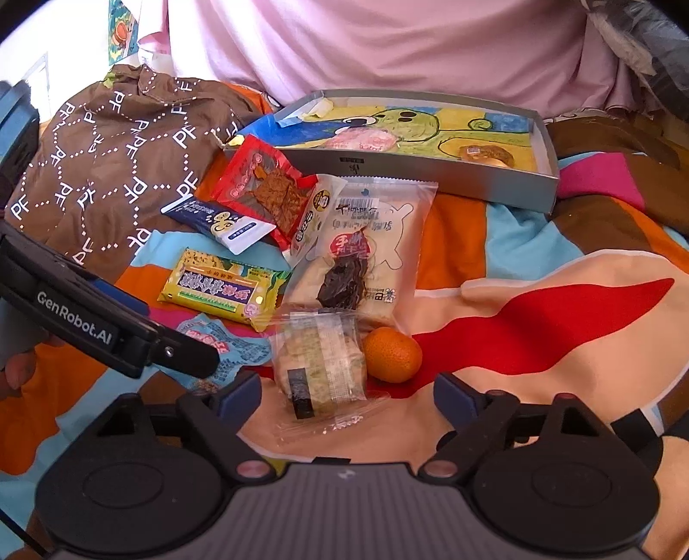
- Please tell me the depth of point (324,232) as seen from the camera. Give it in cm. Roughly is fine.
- ~24 centimetres
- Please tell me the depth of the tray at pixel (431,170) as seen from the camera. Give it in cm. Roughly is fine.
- ~24 centimetres
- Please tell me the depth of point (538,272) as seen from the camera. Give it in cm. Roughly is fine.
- ~20 centimetres
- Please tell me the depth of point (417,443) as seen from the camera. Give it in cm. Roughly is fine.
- ~14 centimetres
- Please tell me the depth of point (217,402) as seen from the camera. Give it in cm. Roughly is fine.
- ~10 centimetres
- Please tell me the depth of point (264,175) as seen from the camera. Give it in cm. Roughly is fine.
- ~29 centimetres
